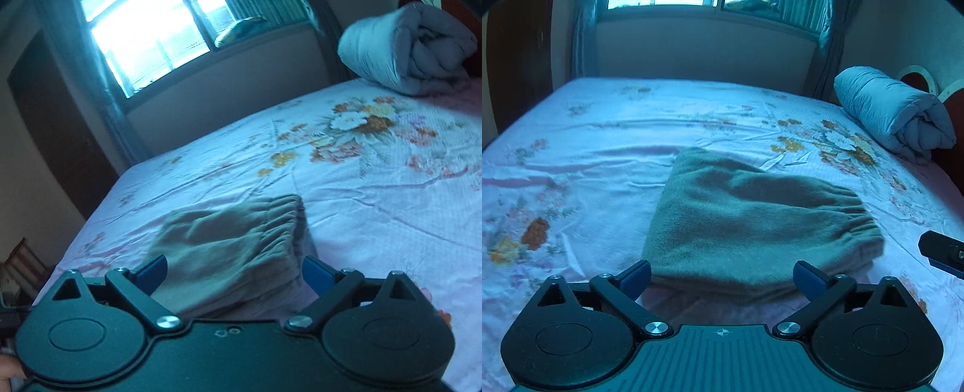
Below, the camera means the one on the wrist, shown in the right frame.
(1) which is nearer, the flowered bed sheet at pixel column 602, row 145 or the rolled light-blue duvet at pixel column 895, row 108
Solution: The flowered bed sheet
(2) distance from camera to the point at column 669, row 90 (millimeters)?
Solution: 846 millimeters
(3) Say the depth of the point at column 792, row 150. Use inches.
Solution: 21 inches
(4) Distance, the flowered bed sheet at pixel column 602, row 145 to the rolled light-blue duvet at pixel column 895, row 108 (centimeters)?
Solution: 99 centimeters
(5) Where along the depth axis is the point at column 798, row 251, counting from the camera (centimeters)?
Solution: 26 centimeters
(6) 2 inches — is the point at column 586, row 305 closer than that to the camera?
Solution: No
